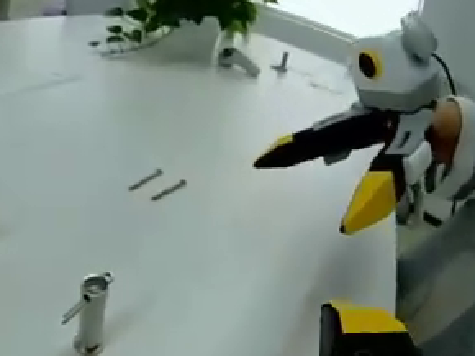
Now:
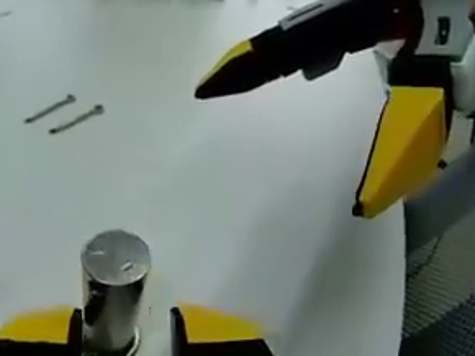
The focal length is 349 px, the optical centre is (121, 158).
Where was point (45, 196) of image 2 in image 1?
[156, 246]
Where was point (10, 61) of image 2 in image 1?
[97, 130]
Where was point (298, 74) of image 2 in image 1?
[320, 159]
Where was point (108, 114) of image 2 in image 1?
[190, 187]
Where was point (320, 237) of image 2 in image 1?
[335, 281]
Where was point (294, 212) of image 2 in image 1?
[317, 264]
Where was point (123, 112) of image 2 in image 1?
[197, 186]
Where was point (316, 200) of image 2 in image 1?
[333, 257]
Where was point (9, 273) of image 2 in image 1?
[143, 297]
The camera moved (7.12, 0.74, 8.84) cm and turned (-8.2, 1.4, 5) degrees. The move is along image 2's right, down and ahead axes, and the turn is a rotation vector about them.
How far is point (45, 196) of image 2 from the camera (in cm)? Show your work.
Match in image 1: (156, 246)
Lens distortion: small
Corrected for the turn = (156, 246) rotated by (8.2, -1.4, -5) degrees = (152, 191)
Parallax in x = 152 - 45 = 107 px
Pixels from centre = 152 - 121 = 31 px
Depth = (focal length * move right - pixels from centre * move ahead) / parallax = (349 * 7.12 - 31 * 8.84) / 107 = (2484.88 - 274.04) / 107 = 2210.84 / 107 = 20.7 cm
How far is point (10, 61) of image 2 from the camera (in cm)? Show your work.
Match in image 1: (97, 130)
Lens distortion: too large to triangulate
Estimated depth ≈ 35.0 cm
